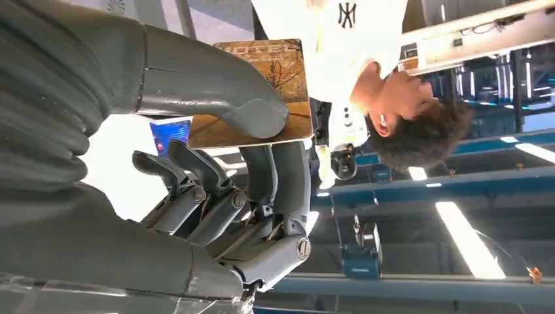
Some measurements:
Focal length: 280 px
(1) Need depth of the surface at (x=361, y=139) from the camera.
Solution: 192 centimeters
